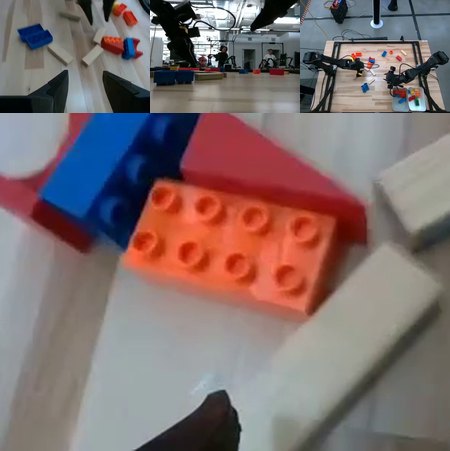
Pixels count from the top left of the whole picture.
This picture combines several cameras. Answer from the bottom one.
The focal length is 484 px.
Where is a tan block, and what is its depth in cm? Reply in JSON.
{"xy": [349, 353], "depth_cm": 14.2}
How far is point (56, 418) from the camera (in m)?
0.167
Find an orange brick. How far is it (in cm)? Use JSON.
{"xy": [235, 230], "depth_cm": 15.0}
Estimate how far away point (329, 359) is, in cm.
14.2
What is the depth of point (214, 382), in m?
0.161
